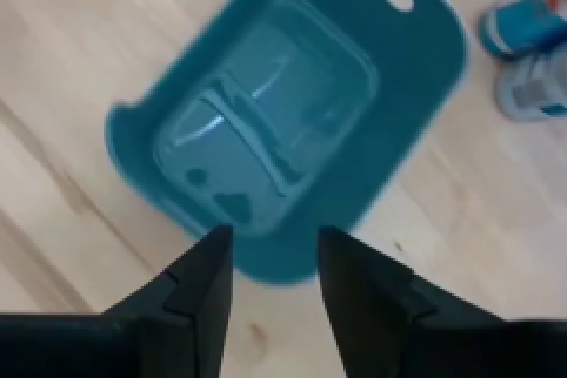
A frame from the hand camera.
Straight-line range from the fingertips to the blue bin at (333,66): 222 millimetres.
